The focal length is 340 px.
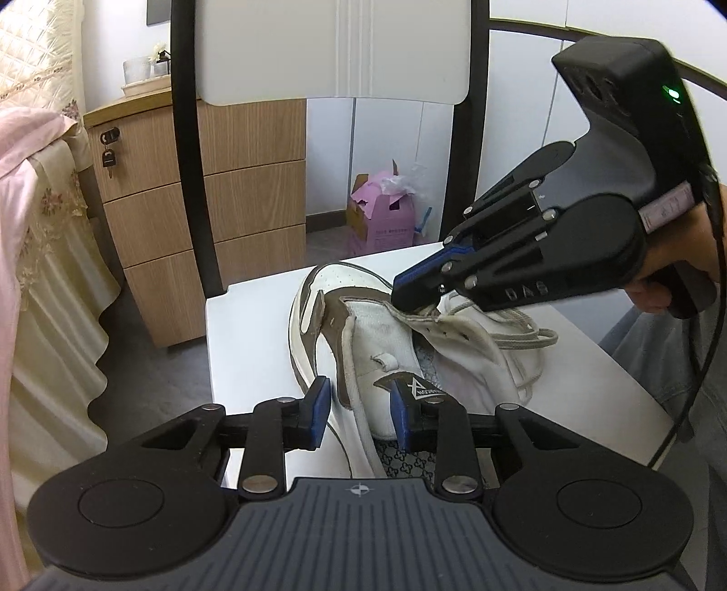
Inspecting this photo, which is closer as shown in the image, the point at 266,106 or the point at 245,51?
the point at 245,51

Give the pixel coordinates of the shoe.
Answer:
(364,328)

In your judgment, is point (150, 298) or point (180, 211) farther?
point (150, 298)

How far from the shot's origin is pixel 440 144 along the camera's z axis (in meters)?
0.727

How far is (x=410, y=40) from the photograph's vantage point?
27.5cm

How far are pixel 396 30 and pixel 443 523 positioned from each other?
385 mm

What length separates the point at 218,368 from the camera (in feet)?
0.853

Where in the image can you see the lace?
(523,339)

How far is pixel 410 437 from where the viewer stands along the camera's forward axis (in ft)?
0.295

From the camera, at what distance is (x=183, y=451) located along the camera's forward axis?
0.065 metres

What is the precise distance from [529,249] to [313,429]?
4.35 inches

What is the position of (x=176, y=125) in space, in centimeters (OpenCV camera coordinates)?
(-15.6, -15.3, 23.2)

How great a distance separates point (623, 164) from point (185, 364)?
859 mm

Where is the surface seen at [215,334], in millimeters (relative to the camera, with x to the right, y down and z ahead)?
(-131, 27, 292)

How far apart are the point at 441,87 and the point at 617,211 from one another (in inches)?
11.92

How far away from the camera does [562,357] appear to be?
0.928ft

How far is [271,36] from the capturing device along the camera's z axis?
0.227 meters

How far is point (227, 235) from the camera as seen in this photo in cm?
64.2

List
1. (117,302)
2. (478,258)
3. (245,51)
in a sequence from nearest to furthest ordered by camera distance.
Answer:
(478,258) < (245,51) < (117,302)
